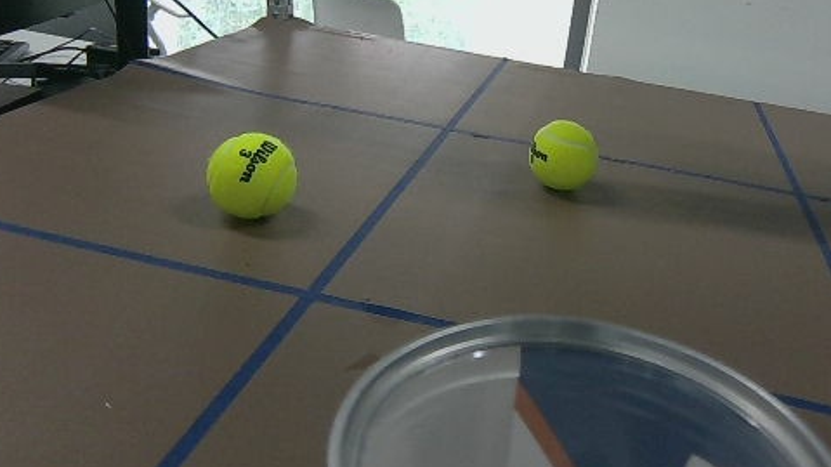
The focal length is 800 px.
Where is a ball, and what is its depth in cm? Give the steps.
Pixel: (252, 169)
Endpoints: (209, 186), (295, 165)
Span in the image = √((295 − 209)² + (186 − 165)²) = 89 px
Real span ≈ 6.7 cm
Distance from the camera = focal length × real span / span in the image = 800 × 6.7 / 89 = 60.2 cm
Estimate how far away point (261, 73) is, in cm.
103.0
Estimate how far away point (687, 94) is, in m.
1.234
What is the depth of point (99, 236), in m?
0.590
